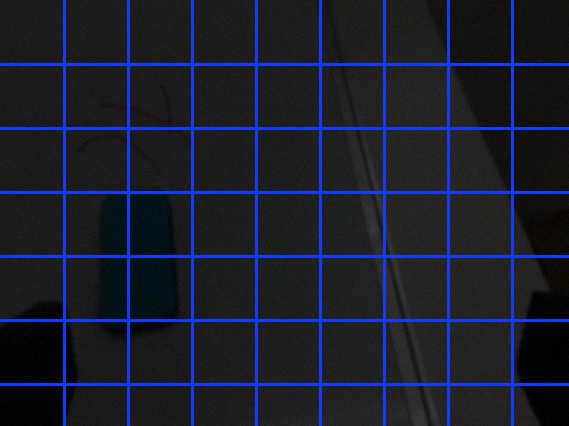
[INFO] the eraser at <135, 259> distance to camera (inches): 15.7
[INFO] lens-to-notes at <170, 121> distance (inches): 20.5
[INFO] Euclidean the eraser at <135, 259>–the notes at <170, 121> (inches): 6.9
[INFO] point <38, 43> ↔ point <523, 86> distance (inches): 31.6
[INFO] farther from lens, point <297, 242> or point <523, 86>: point <523, 86>
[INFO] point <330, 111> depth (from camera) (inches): 21.1
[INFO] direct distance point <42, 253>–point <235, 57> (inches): 11.4
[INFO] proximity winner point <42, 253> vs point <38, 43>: point <42, 253>
